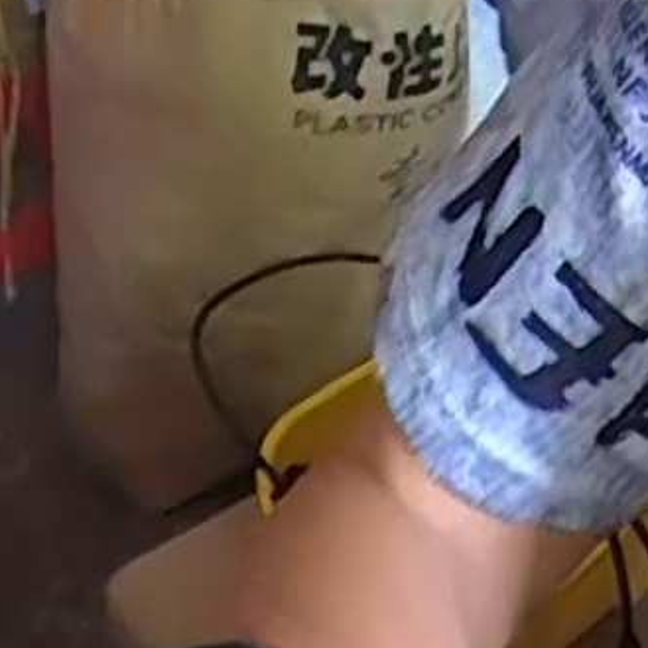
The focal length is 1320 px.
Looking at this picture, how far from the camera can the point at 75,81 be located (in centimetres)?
98.5

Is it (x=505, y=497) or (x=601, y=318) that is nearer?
(x=601, y=318)

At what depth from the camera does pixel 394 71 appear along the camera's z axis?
913mm

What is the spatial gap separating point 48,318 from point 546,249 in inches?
45.13

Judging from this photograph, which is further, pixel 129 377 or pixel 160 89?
pixel 129 377

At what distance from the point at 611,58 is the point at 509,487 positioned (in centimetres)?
10.5

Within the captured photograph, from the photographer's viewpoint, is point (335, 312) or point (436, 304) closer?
point (436, 304)

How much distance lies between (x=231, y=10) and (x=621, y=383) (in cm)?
68.0

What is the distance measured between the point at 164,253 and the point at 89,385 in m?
0.14

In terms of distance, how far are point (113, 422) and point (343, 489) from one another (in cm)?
79.1

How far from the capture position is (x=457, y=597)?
334 mm

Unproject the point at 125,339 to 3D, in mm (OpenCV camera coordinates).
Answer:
(-161, 13, 1070)

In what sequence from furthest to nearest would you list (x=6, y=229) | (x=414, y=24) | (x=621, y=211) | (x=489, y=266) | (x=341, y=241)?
(x=6, y=229), (x=341, y=241), (x=414, y=24), (x=489, y=266), (x=621, y=211)

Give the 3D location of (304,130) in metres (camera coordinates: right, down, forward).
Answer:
(-0.014, -0.138, 0.937)

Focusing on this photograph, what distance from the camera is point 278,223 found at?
0.97 m

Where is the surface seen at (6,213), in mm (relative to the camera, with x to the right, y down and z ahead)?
(-317, -110, 1309)

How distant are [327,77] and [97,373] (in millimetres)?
326

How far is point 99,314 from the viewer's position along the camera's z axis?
1050mm

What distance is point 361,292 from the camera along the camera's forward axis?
1.07 m

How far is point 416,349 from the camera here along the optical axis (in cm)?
32.8

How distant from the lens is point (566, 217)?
291 millimetres

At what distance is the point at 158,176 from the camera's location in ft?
3.23

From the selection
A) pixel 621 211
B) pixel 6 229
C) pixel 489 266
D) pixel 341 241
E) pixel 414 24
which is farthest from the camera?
pixel 6 229
